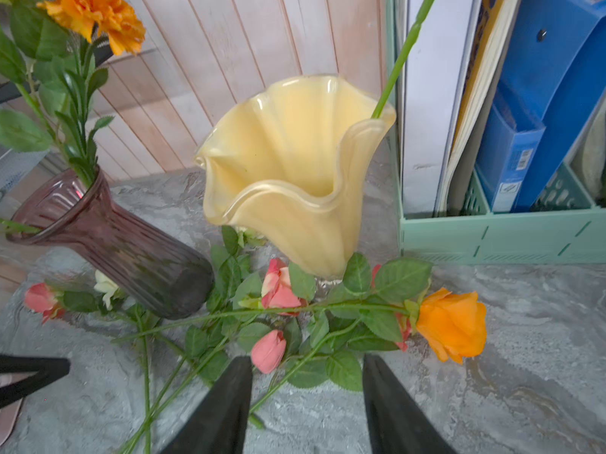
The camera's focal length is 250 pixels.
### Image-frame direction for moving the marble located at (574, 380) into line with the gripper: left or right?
left

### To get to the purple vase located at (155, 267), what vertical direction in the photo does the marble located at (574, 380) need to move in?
up

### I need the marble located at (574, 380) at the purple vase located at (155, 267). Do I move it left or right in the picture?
left

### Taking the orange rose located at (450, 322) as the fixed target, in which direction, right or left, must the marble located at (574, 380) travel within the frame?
left

